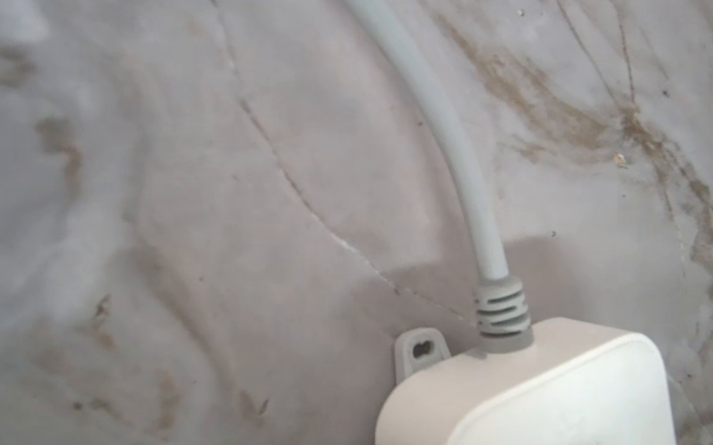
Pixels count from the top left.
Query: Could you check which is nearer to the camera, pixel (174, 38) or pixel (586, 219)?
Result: Pixel (174, 38).
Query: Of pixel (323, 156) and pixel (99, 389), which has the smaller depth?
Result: Pixel (99, 389).
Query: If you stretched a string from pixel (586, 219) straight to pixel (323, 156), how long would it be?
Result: 9.1 centimetres.
